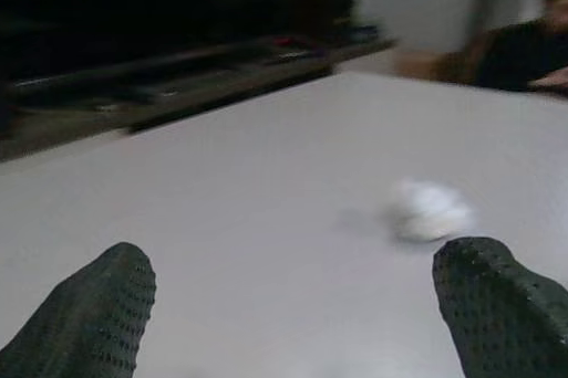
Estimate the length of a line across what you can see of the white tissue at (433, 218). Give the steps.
Physical size ≈ 4.7 cm
Edge pixels: (433, 182), (433, 239)
Apparent size = 239 − 182 = 57 px
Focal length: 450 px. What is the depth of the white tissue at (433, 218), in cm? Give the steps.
Distance = focal length × physical size ÷ apparent size = 450 × 4.7 ÷ 57 = 37.1 cm
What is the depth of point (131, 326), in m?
0.085
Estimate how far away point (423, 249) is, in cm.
36.9
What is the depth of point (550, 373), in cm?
6.3
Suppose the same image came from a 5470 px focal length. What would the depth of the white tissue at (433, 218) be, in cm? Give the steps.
Distance = focal length × physical size ÷ apparent size = 5470 × 4.7 ÷ 57 = 451.0 cm
